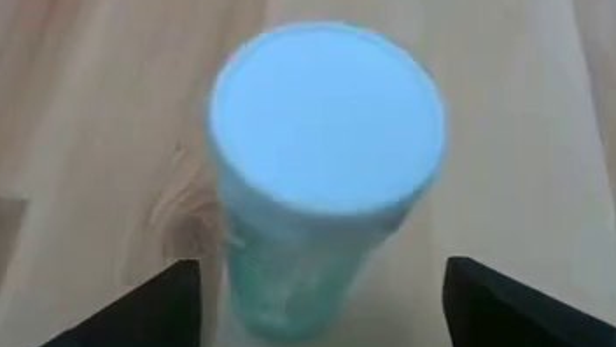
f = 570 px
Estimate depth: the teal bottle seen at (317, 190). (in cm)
About 5.5 centimetres.
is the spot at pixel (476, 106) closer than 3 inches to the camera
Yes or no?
No.
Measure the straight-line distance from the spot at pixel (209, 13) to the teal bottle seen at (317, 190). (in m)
About 0.108 metres.
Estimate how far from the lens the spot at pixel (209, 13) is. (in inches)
About 5.9 inches.
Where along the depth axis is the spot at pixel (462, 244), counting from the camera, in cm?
About 12.3 centimetres.
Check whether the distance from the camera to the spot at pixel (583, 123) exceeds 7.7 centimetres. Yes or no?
Yes.
